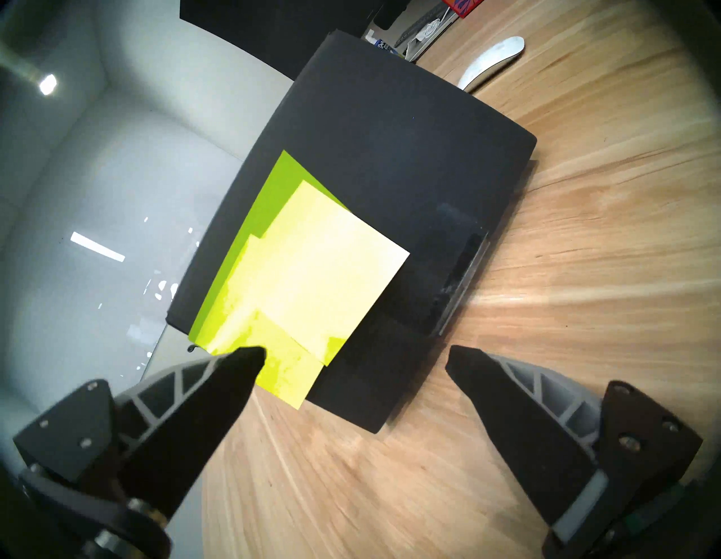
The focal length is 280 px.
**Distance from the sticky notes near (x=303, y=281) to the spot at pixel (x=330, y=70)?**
It's about 5.3 inches.

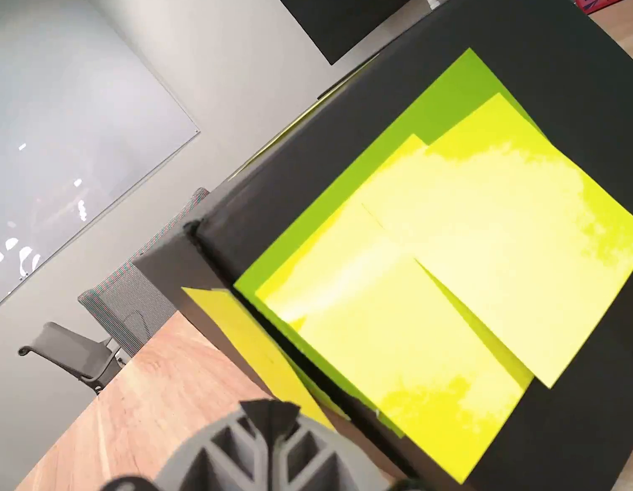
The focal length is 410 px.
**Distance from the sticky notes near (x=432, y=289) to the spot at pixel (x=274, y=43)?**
It's about 79.4 inches.

